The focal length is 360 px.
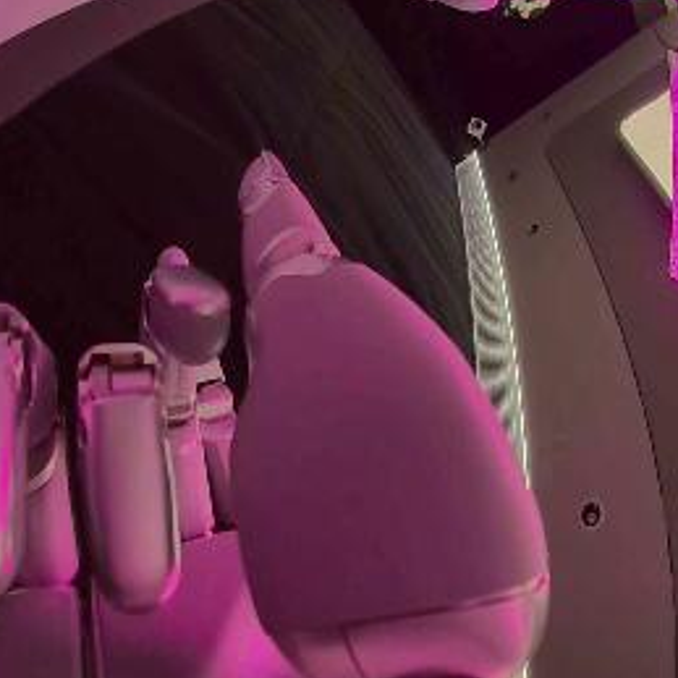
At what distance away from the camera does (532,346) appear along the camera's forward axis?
172.9 cm

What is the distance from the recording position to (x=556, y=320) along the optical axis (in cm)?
170.3

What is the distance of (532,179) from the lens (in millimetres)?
2368

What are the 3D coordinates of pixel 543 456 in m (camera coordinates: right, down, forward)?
(0.903, 0.408, 1.411)

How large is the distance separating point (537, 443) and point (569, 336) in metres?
0.482

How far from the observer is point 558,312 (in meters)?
1.713

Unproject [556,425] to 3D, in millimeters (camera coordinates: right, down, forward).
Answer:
(982, 309, 1442)

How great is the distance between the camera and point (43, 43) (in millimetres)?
178

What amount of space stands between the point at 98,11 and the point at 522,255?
2.340m

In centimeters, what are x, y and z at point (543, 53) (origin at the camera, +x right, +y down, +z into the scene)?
(191.1, -195.9, 252.5)

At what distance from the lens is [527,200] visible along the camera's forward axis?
2.309 m

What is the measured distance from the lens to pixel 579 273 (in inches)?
67.86

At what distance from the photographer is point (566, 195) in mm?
2044

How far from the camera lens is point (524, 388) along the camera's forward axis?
1.650m
